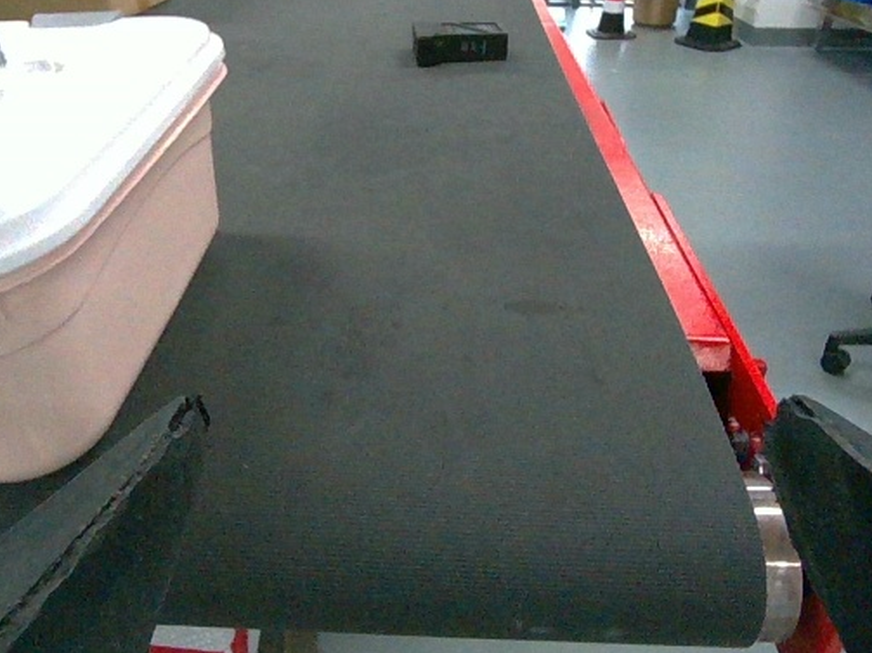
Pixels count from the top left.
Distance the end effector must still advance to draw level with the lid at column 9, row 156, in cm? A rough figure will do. 23 cm
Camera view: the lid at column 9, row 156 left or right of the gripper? left
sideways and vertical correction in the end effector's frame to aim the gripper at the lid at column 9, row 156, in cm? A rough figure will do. 21 cm left, 5 cm down
